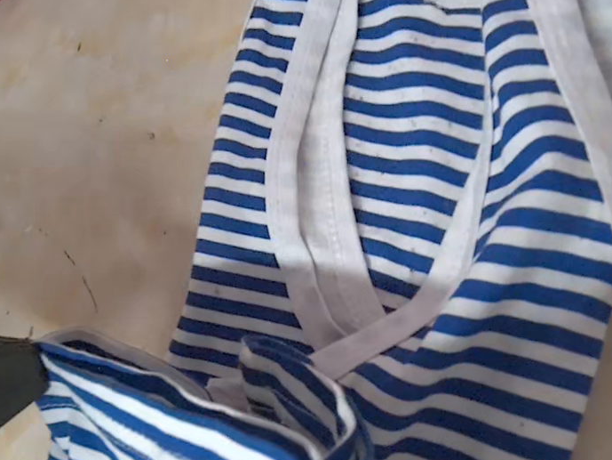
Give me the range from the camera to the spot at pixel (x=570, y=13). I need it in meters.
Roughly 0.179 meters from the viewpoint.
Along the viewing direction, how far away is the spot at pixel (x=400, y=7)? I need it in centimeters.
It's 23.3 centimeters away.
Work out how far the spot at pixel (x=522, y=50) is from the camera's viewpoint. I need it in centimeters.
It's 18.3 centimeters away.
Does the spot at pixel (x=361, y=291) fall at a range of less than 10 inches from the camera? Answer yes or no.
yes
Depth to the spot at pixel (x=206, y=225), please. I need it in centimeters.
It's 24.8 centimeters away.
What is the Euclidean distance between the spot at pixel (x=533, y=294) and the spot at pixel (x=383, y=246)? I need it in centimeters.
Around 5.7 centimeters, point to point.
